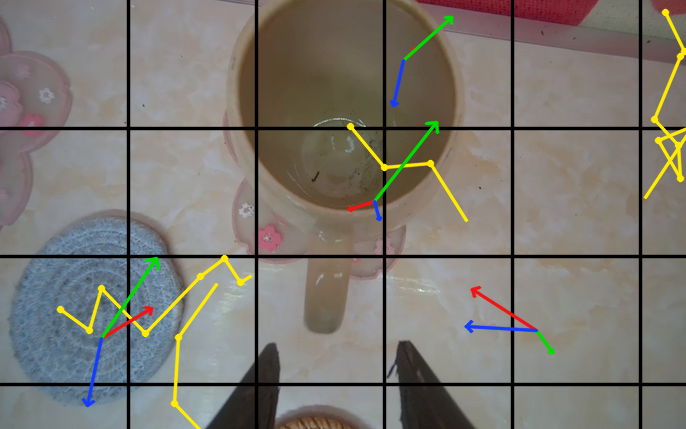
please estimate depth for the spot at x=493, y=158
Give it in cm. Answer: ~18.9 cm.
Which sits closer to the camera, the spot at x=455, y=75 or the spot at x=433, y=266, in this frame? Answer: The spot at x=455, y=75.
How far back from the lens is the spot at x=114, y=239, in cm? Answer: ~16.4 cm.
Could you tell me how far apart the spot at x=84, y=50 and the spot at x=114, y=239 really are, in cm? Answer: ~13.1 cm.
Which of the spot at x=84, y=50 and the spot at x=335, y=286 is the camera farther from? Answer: The spot at x=84, y=50.
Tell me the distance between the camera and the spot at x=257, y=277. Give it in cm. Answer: ~17.4 cm.
